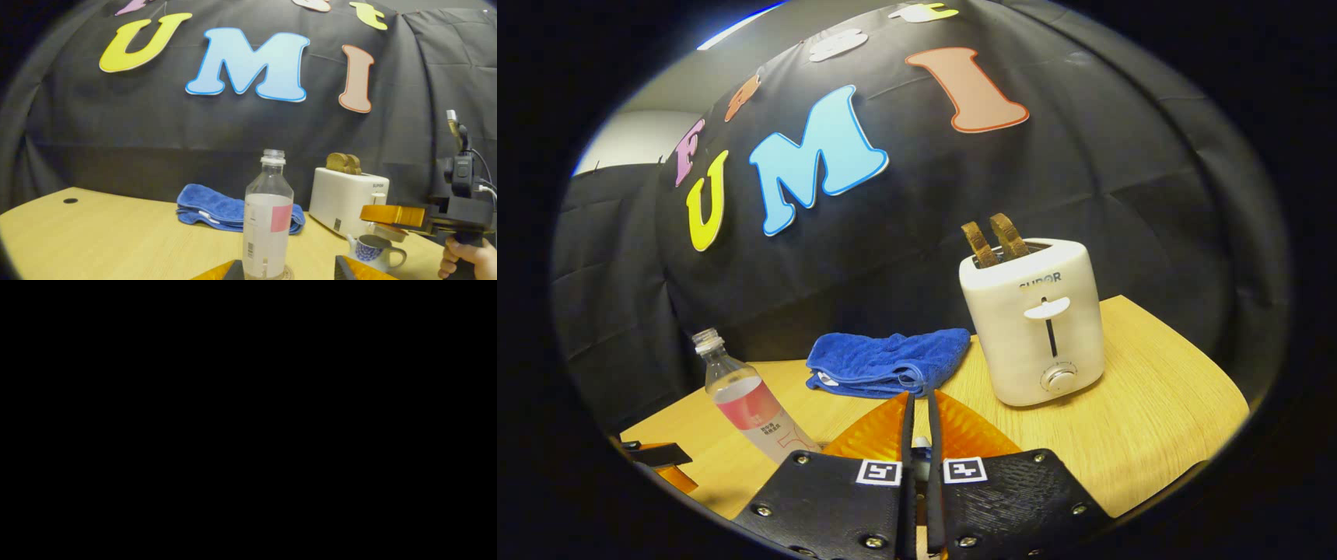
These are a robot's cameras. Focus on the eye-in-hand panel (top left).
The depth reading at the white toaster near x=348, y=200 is 40.0 cm.
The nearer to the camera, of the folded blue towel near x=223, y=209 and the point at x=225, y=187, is the folded blue towel near x=223, y=209.
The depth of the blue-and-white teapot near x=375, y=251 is 20.8 cm.
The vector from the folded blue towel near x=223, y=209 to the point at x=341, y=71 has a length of 64.5 cm.
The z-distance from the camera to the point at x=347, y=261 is 10.2 cm.
